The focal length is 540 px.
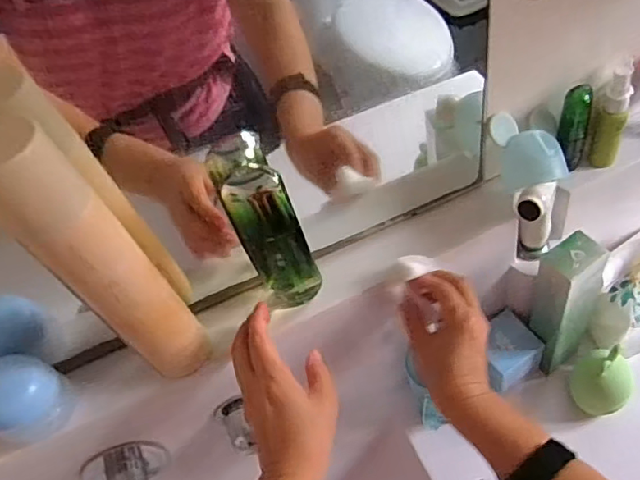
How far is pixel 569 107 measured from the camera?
1.627ft

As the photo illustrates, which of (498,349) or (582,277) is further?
(498,349)

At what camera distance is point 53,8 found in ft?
2.471

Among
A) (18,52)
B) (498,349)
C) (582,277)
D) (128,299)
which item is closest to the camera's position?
(128,299)

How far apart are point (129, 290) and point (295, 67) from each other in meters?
0.470

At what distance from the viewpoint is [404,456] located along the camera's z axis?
23.18 inches

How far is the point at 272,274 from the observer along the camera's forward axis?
47.5cm

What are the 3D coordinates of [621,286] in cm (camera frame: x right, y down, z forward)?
(34.0, 5.2, 55.6)

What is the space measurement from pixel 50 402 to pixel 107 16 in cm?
52.2

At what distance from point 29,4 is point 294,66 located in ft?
0.977

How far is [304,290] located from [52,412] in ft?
0.695

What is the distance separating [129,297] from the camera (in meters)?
0.395

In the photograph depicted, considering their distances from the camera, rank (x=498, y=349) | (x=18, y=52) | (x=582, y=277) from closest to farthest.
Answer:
(x=582, y=277) → (x=498, y=349) → (x=18, y=52)

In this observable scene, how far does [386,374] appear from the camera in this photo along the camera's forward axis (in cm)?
61.2

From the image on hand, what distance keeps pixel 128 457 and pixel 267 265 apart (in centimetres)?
23.0

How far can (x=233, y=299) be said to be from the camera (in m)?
0.512

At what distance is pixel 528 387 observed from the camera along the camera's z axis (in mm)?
621

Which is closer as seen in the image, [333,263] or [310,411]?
[310,411]

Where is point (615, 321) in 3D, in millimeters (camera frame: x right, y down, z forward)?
(341, 93, 565)

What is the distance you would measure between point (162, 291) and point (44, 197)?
4.33 inches

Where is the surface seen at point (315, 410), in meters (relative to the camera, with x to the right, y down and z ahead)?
(-0.002, 0.132, 0.410)

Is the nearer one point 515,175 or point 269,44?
point 515,175

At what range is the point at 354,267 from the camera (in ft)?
1.736
